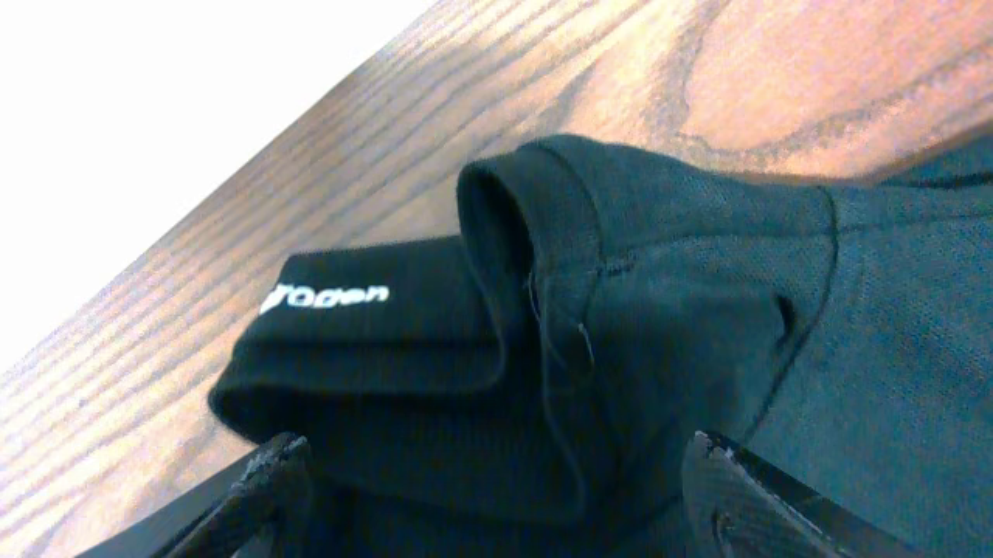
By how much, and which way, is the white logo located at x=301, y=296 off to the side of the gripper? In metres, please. 0.053 m to the left
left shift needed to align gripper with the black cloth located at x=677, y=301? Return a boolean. false
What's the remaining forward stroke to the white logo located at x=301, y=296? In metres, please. 0.050 m
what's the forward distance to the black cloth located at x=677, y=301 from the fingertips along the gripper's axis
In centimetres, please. 3.4 cm
